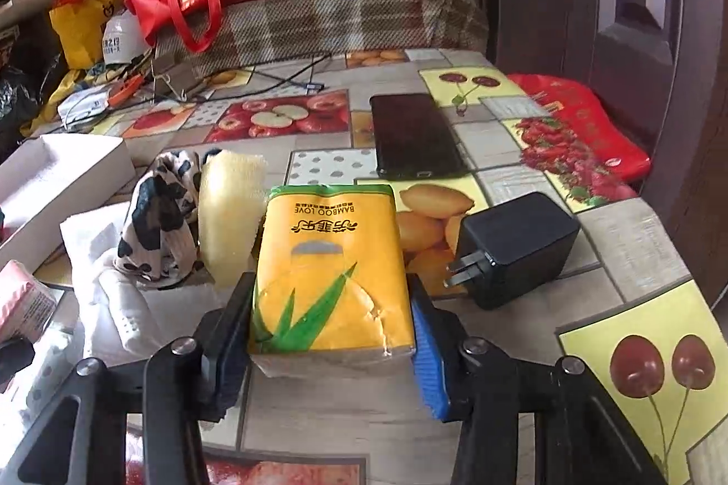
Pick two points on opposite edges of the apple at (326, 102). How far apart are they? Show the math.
True size: about 5.0 cm
Edge pixels: (306, 104), (347, 100)
Apparent size = sqrt((347 - 306)^2 + (104 - 100)^2) = 41 px
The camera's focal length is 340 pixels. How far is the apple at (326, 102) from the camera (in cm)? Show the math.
Distance from the camera = focal length * true size / apparent size = 340 * 5.0 / 41 = 41.5 cm
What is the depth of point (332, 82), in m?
0.462
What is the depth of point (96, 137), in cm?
32.1
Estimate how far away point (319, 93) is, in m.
0.435
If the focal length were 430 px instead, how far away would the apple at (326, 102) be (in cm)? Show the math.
Distance from the camera = focal length * true size / apparent size = 430 * 5.0 / 41 = 52.4 cm
